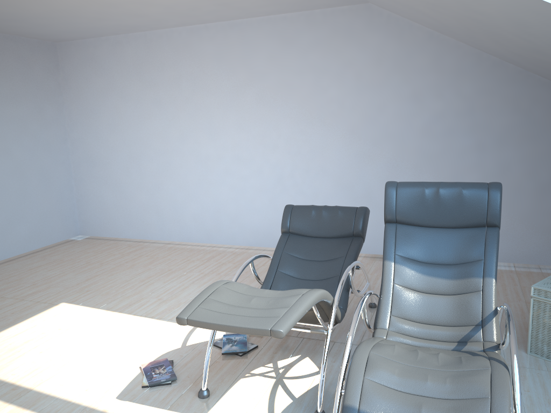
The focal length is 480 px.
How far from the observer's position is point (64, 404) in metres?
3.00

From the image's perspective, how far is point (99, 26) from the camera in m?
5.93

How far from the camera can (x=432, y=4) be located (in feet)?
12.1

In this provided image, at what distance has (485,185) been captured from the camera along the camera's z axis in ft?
10.0

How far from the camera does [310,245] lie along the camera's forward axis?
13.1 ft

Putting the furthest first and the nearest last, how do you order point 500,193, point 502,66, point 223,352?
point 502,66, point 223,352, point 500,193

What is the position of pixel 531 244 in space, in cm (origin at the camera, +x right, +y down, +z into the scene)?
(277, 42, 516)

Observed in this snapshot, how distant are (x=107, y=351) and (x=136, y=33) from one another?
14.7 ft

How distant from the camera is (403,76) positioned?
17.5 feet

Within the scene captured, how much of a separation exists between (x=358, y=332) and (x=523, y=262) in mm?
2505

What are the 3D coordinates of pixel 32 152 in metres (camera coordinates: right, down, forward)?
(-3.37, -0.74, 6.63)

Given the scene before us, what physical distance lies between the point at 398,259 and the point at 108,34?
534cm

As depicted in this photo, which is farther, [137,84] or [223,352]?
[137,84]

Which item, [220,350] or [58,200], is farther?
[58,200]

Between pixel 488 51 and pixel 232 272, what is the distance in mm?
3581

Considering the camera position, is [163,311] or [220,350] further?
[163,311]

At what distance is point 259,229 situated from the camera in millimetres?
6325

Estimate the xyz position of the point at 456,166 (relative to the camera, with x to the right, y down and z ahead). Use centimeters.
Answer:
(201, -44, 529)

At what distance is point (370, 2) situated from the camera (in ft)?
17.3

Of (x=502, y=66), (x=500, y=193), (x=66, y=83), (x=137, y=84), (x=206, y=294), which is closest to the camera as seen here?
(x=206, y=294)

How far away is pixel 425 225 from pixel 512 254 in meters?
2.66

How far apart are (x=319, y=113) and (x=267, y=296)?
11.2 ft

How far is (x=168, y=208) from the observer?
22.3ft
